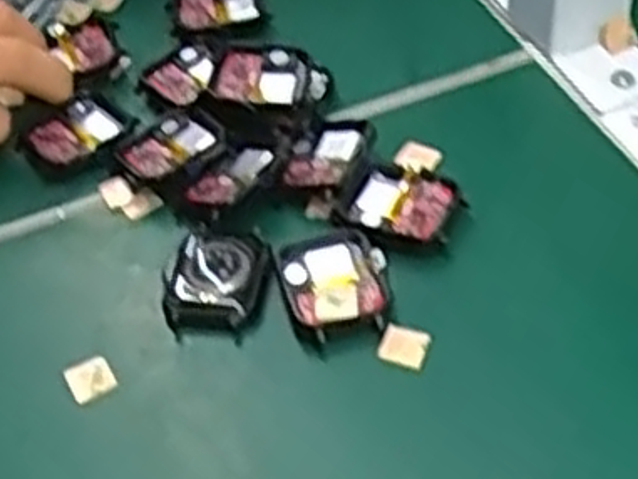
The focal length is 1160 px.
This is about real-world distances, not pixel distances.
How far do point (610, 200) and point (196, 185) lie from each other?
16.5 centimetres

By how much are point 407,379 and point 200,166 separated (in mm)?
131

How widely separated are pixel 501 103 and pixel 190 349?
0.18 metres

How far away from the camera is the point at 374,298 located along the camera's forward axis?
42.7cm

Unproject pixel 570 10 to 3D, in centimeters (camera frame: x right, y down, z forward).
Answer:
(10.9, -9.9, 50.2)

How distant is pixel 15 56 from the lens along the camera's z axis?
0.48 m

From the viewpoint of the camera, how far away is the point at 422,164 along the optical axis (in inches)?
18.64

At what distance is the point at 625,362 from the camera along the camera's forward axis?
40.7cm

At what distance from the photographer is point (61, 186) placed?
48.4 cm

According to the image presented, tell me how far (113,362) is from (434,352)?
4.60 inches

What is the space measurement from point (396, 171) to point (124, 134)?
0.12 m

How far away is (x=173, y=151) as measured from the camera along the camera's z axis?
0.49m

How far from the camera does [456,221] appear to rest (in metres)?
0.45

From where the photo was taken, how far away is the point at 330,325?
42.1cm

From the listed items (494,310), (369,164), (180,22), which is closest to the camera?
(494,310)

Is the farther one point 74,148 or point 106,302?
point 74,148

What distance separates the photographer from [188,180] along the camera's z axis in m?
0.48

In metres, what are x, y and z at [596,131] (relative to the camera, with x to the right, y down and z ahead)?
(0.117, -0.045, 0.489)

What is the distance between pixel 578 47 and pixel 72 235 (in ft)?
0.77

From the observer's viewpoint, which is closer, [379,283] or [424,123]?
[379,283]

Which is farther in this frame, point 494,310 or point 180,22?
point 180,22

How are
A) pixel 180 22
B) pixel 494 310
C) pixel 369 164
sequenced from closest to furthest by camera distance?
1. pixel 494 310
2. pixel 369 164
3. pixel 180 22

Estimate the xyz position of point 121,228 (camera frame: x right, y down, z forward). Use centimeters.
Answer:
(-8.0, -0.4, 46.8)
